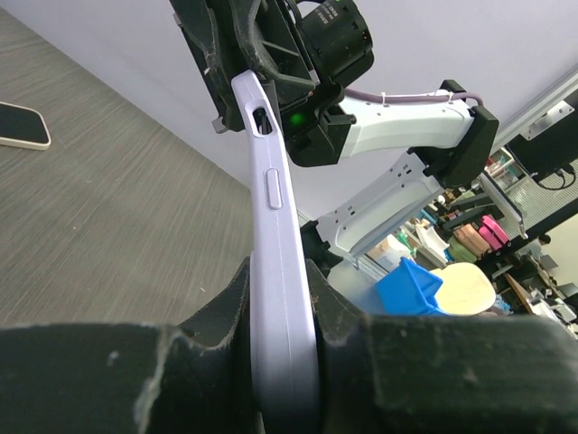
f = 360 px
the depth at the point at (417, 89)?
Around 749 mm.

the depth at the point at (496, 71)?
Around 728 mm.

the depth at the point at (101, 294)?
Around 422 mm.

